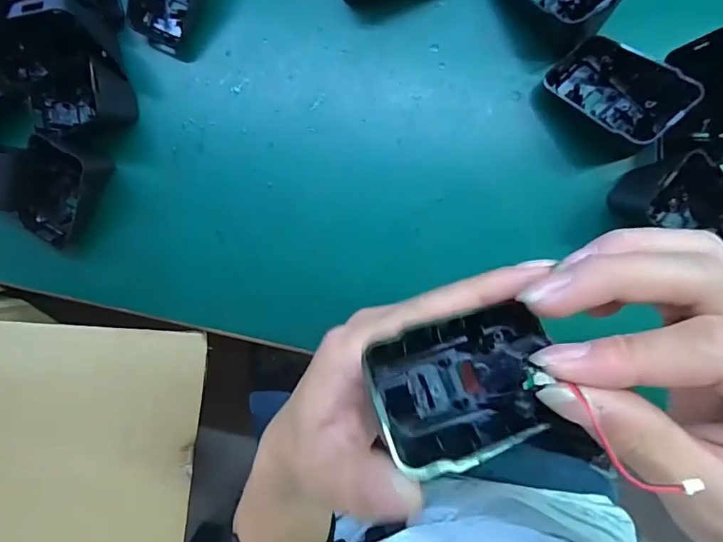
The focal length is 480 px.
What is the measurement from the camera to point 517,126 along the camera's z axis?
0.991 feet

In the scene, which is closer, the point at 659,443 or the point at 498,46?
the point at 659,443

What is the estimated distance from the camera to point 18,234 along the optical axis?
0.973 ft

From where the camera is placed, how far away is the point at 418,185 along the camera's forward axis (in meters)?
0.305

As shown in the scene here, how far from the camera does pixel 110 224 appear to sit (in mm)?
303

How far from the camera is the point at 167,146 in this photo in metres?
0.309

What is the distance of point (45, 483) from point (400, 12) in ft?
1.196

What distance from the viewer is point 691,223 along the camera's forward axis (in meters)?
0.302

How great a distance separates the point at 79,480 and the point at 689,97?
0.408 metres

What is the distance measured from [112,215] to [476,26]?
0.265m

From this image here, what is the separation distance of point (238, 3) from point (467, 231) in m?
0.212

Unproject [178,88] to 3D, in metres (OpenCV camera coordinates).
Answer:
(-0.123, -0.123, 0.307)

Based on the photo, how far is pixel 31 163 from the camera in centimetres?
27.6

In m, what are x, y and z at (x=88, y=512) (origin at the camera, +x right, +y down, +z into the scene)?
(-0.168, 0.148, 0.293)

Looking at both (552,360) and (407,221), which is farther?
(407,221)

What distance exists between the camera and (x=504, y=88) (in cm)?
30.4

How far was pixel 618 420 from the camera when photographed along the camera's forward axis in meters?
0.161

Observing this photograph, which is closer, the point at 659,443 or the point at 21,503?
the point at 659,443

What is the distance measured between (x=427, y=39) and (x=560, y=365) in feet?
0.745

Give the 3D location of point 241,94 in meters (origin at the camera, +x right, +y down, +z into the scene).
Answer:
(-0.080, -0.117, 0.306)

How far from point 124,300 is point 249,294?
83mm
